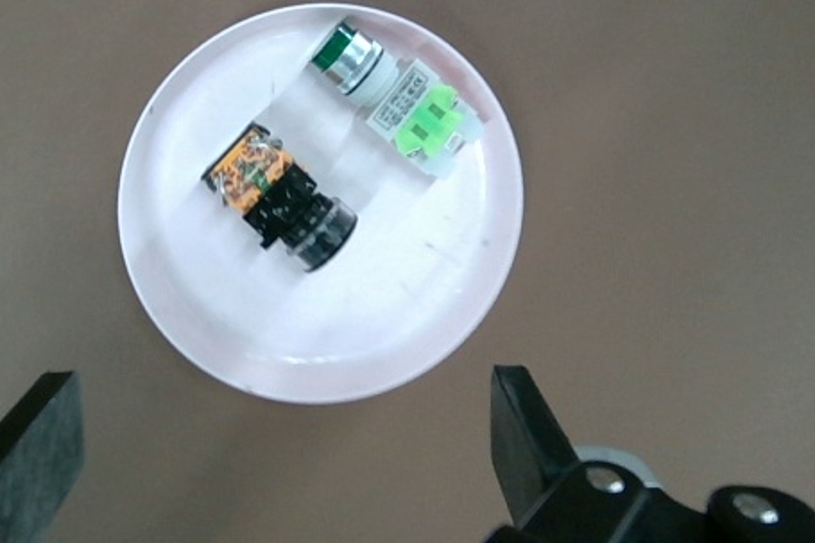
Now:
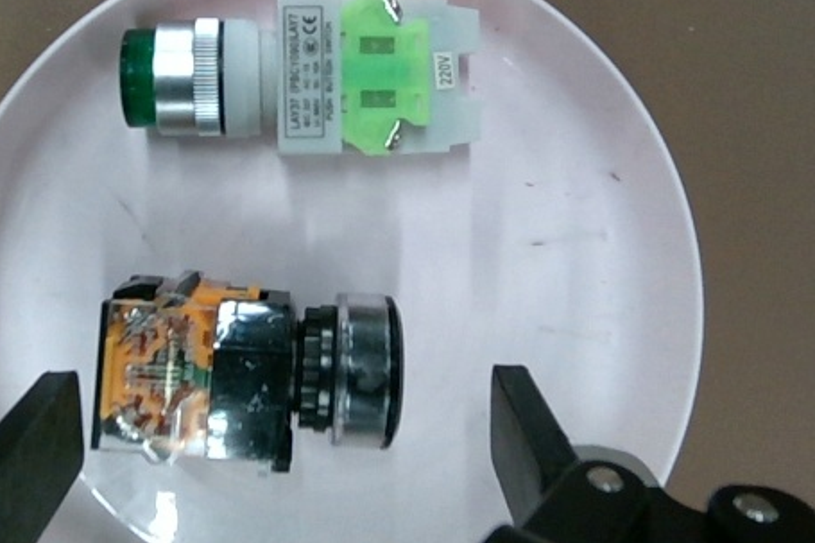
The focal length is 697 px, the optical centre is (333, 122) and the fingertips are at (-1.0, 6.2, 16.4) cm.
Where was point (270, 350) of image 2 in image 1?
[299, 196]
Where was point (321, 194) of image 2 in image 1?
[357, 150]
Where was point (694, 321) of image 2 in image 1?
[462, 331]
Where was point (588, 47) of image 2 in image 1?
[517, 179]
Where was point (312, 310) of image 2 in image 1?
[321, 195]
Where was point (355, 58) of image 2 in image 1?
[424, 109]
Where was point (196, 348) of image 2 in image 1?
[271, 172]
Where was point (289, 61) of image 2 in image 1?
[398, 90]
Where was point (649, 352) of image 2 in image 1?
[436, 329]
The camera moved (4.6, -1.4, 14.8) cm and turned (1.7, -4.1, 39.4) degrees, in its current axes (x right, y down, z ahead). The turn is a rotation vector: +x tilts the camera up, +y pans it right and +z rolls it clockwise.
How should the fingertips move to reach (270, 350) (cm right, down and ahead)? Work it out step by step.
Match in image 1: (299, 196)
Lens distortion: small
Corrected for the turn = (299, 196) rotated by (-1.7, 4.1, -39.4) degrees = (407, 204)
Parallax in y = 204 - 350 = -146 px
Pixels from centre = 204 - 122 = 82 px
Depth = (focal length * move down - pixels from centre * move ahead) / parallax = (697 * (-1.4) - 82 * 14.8) / (-146) = (-975.8 - 1213.6) / (-146) = -2189.4 / (-146) = 15.0 cm
Right of the camera = (x - centre x) * depth / focal length = (270 - 333) * 15.0 / 697 = -1.4 cm
Down from the camera = (y - centre y) * depth / focal length = (350 - 122) * 15.0 / 697 = 4.9 cm
Offset = (right, down, depth) - fingertips = (-1.4, 4.9, 15.0) - (-1.0, 6.2, 16.4) = (-0.4, -1.3, -1.4) cm
Between the fingers? maybe
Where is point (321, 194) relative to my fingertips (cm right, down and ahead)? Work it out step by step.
Match in image 1: (357, 150)
Lens distortion: small
Corrected for the turn = (357, 150) rotated by (-1.7, 4.1, -39.4) degrees = (423, 131)
Parallax in x = 423 - 321 = 102 px
Pixels from centre = 423 - 333 = 90 px
Depth = (focal length * move right - pixels from centre * move ahead) / parallax = (697 * 4.6 - 90 * 14.8) / 102 = (3206.2 - 1332) / 102 = 1874.2 / 102 = 18.4 cm
Right of the camera = (x - centre x) * depth / focal length = (321 - 333) * 18.4 / 697 = -0.3 cm
Down from the camera = (y - centre y) * depth / focal length = (194 - 122) * 18.4 / 697 = 1.9 cm
Offset = (right, down, depth) - fingertips = (-0.3, 1.9, 18.4) - (-1.0, 6.2, 16.4) = (0.7, -4.3, 2.0) cm
Between the fingers? no
